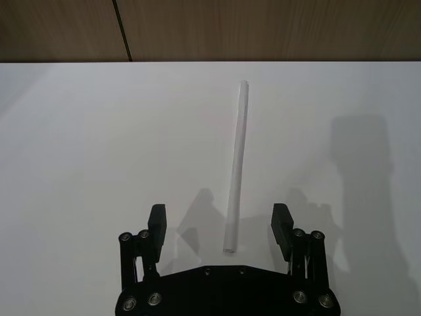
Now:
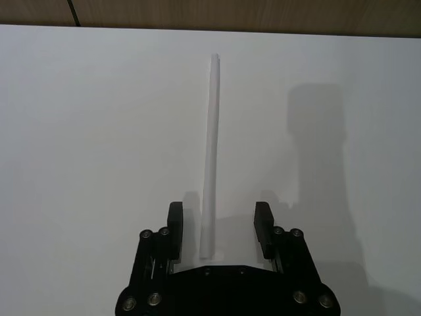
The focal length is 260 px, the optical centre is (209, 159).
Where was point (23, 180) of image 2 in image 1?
[81, 180]
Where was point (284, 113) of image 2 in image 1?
[307, 129]
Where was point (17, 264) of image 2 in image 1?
[73, 245]
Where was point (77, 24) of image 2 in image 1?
[129, 59]
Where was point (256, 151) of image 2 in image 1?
[279, 162]
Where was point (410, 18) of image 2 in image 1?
out of view
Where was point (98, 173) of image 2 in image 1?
[140, 176]
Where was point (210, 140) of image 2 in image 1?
[237, 151]
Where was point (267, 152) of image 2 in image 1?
[289, 163]
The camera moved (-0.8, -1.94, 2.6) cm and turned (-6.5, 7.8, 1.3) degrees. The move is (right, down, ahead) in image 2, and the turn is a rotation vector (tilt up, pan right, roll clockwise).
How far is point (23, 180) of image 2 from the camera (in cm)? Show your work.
Match in image 1: (81, 180)
Lens distortion: small
Without the rotation = (81, 180) rotated by (6.5, -7.8, -1.3) degrees = (34, 154)
Parallax in y = 154 - 180 = -26 px
Pixels from centre = 154 - 159 = -5 px
Depth = (focal length · move down - pixels from centre · move ahead) / parallax = (260 · (-1.94) - (-5) · 2.6) / (-26) = (-504.4 - (-13)) / (-26) = -491.4 / (-26) = 18.9 cm
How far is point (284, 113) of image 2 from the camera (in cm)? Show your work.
Match in image 1: (307, 129)
Lens distortion: small
Without the rotation = (307, 129) rotated by (6.5, -7.8, -1.3) degrees = (269, 99)
Parallax in x = 269 - 284 = -15 px
Pixels from centre = 269 - 209 = 60 px
Depth = (focal length · move right - pixels from centre · move ahead) / parallax = (260 · (-0.8) - 60 · 2.6) / (-15) = (-208 - 156) / (-15) = -364 / (-15) = 24.3 cm
